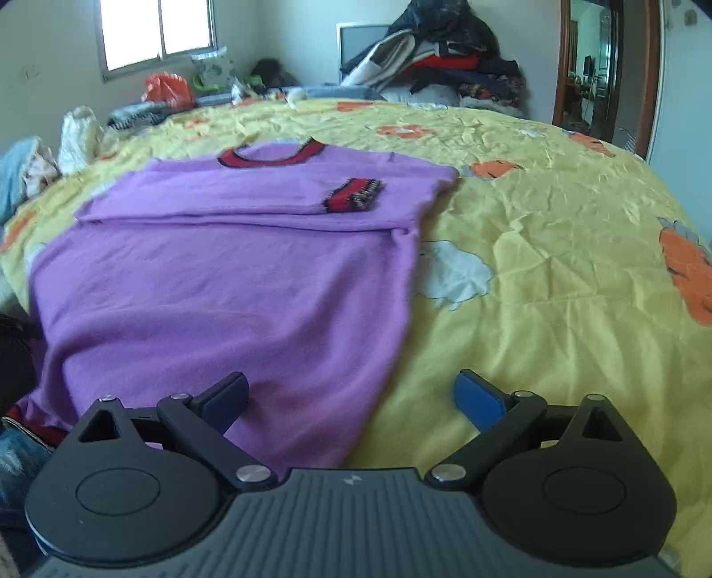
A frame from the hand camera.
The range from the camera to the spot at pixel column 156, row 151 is 23 in.
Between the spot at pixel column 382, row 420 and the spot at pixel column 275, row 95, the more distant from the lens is the spot at pixel column 275, row 95.
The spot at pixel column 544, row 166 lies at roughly 15 in from the camera.
